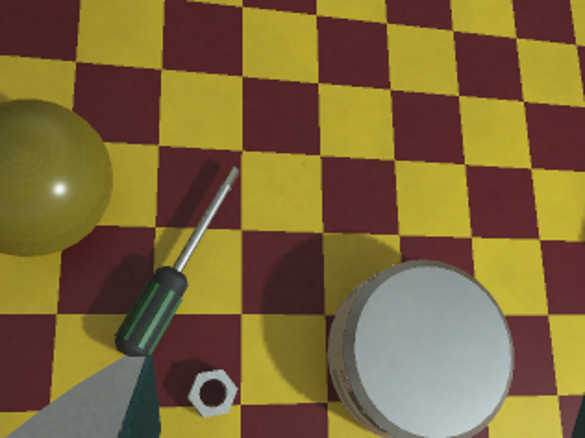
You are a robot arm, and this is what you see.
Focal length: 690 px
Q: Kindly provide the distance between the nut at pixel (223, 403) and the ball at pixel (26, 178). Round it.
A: Around 13 centimeters.
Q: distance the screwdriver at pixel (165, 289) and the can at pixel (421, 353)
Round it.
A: Around 12 centimeters.
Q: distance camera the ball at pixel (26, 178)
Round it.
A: Around 27 centimeters.
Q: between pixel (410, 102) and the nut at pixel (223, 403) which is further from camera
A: Pixel (410, 102).
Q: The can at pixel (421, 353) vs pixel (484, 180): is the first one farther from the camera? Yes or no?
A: No.
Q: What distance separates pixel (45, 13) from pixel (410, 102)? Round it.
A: Around 20 centimeters.
